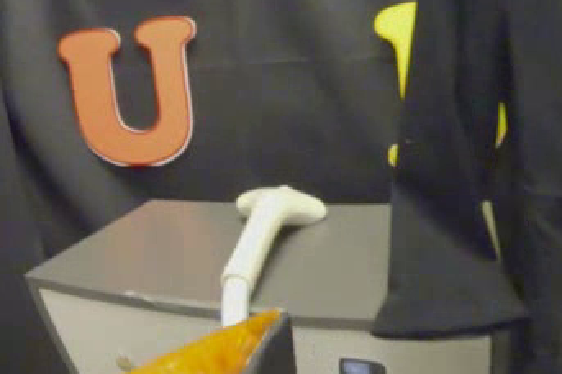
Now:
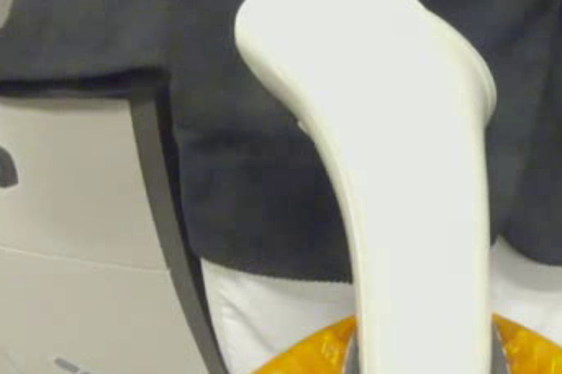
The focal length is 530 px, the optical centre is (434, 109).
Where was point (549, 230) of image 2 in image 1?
out of view
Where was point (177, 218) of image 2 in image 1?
out of view
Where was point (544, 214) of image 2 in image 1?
out of view
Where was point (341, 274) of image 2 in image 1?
out of view
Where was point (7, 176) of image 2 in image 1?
out of view
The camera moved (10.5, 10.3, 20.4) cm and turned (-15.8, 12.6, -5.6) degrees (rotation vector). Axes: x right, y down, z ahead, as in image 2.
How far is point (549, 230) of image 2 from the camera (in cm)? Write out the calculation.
Match in image 1: out of view, so can't triangulate
Depth by eye ≈ 29.2 cm
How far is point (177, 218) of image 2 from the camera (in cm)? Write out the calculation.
Match in image 1: out of view, so can't triangulate
Depth by eye ≈ 30.0 cm
